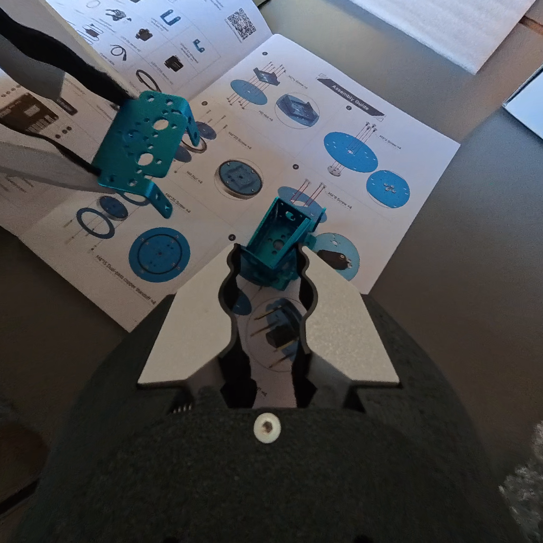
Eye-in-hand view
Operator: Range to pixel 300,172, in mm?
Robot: 184 millimeters.
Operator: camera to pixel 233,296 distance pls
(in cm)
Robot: 10.7 centimeters.
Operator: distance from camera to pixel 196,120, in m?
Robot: 0.188 meters.
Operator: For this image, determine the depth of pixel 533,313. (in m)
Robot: 0.164 meters.
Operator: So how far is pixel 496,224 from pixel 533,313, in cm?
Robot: 7.1 centimeters.
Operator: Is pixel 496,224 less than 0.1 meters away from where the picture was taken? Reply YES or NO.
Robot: NO.
